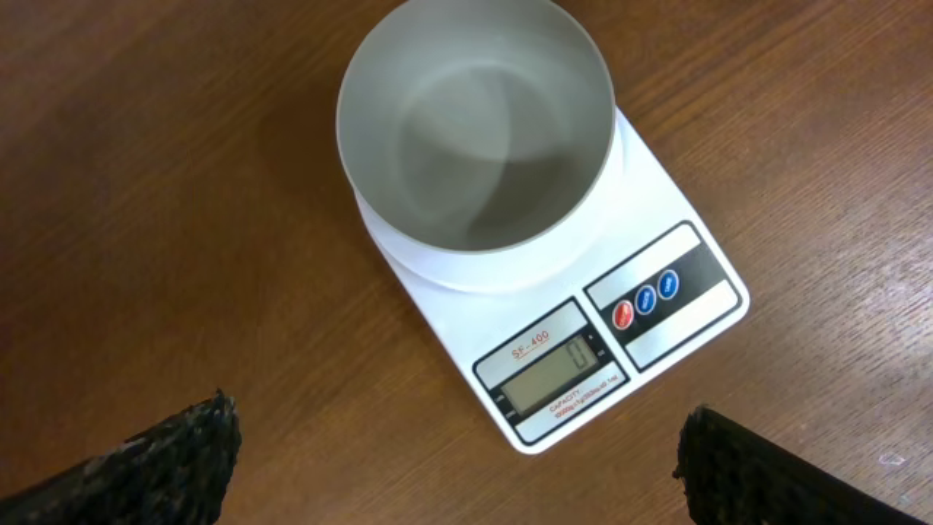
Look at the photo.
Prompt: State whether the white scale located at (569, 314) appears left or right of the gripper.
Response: Right

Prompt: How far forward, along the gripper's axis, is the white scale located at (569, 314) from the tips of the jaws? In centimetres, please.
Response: 14.7 cm

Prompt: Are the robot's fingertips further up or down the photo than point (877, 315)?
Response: Down

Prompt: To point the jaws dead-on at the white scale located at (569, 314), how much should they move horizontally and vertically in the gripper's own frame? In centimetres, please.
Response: Right by 5.5 cm, down by 6.5 cm

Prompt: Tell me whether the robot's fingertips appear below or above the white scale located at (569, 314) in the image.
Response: Below

